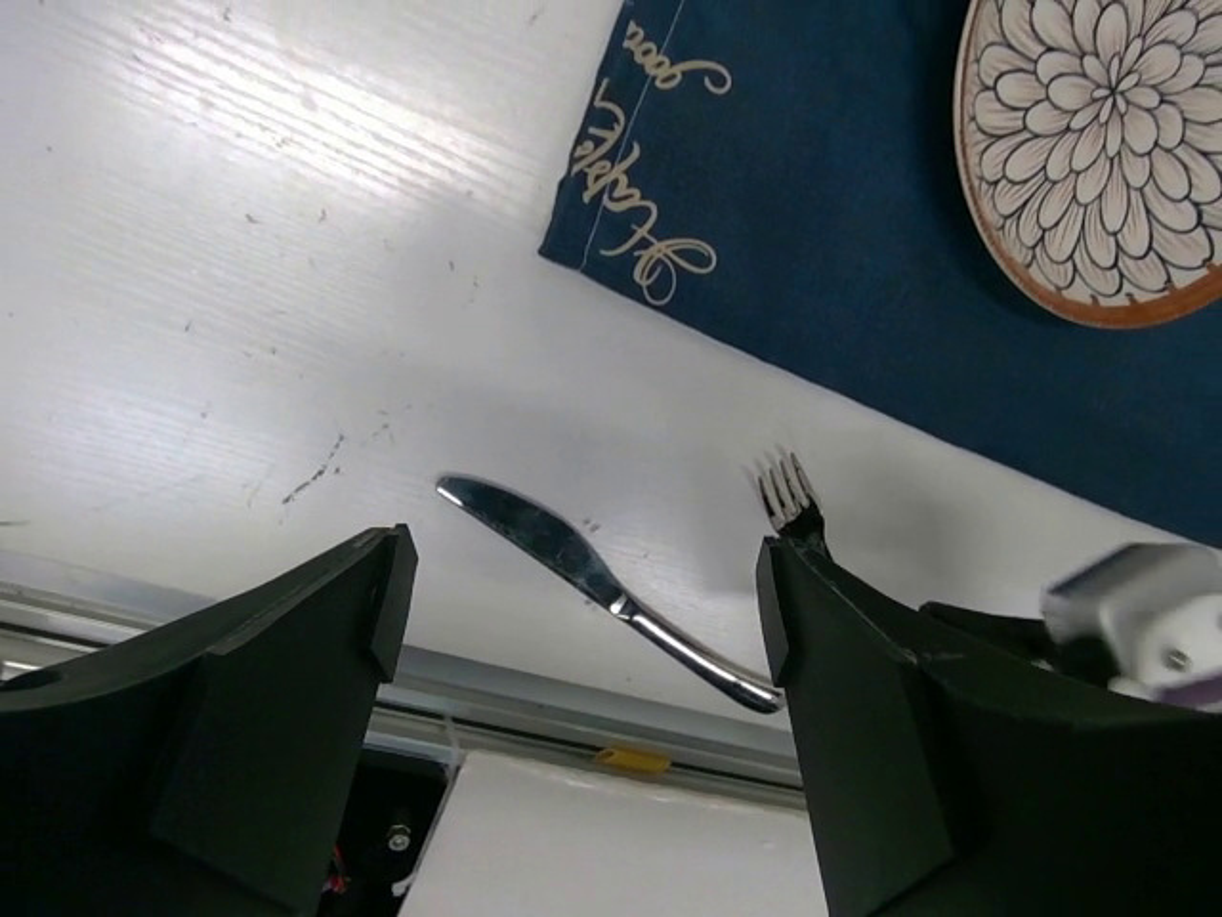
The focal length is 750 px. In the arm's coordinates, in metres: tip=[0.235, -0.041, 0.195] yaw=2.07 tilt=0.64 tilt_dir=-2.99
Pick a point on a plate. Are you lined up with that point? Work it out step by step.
Plate: pixel (1089, 100)
Spot straight below the gripper: (495, 385)
Error right in the picture ≈ 0.267 m
Error up in the picture ≈ 0.122 m
Picture right, in the arm's axes = (cos(yaw), sin(yaw)) = (cos(2.07), sin(2.07)) = (-0.479, 0.878)
Picture up, in the arm's axes = (-sin(yaw), cos(yaw)) = (-0.878, -0.479)
Move = error right · picture right + error up · picture up = 0.267 · (-0.479, 0.878) + 0.122 · (-0.878, -0.479) = (-0.235, 0.176) m
Goal = tip + move = (0.235, -0.041) + (-0.235, 0.176) = (0.000, 0.135) m
Distance to move = √((-0.235)² + 0.176²) = 0.294 m
Lined up (within 0.02 m)? 0.294 ≥ 0.02, so no
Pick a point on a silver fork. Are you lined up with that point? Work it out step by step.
Silver fork: pixel (791, 505)
Spot straight below the gripper: (495, 385)
Error right in the picture ≈ 0.144 m
Error up in the picture ≈ -0.066 m
Picture right, in the arm's axes = (cos(yaw), sin(yaw)) = (cos(2.07), sin(2.07)) = (-0.479, 0.878)
Picture up, in the arm's axes = (-sin(yaw), cos(yaw)) = (-0.878, -0.479)
Move = error right · picture right + error up · picture up = 0.144 · (-0.479, 0.878) + (-0.066) · (-0.878, -0.479) = (-0.011, 0.158) m
Goal = tip + move = (0.235, -0.041) + (-0.011, 0.158) = (0.224, 0.117) m
Distance to move = √((-0.011)² + 0.158²) = 0.158 m
Lined up (within 0.02 m)? 0.158 ≥ 0.02, so no
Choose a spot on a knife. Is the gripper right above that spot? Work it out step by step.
Knife: pixel (516, 516)
Spot straight below the gripper: (495, 385)
Error right in the picture ≈ 0.008 m
Error up in the picture ≈ -0.060 m
Picture right, in the arm's axes = (cos(yaw), sin(yaw)) = (cos(2.07), sin(2.07)) = (-0.479, 0.878)
Picture up, in the arm's axes = (-sin(yaw), cos(yaw)) = (-0.878, -0.479)
Move = error right · picture right + error up · picture up = 0.008 · (-0.479, 0.878) + (-0.060) · (-0.878, -0.479) = (0.049, 0.036) m
Goal = tip + move = (0.235, -0.041) + (0.049, 0.036) = (0.284, -0.005) m
Distance to move = √(0.049² + 0.036²) = 0.061 m
Lined up (within 0.02 m)? 0.061 ≥ 0.02, so no
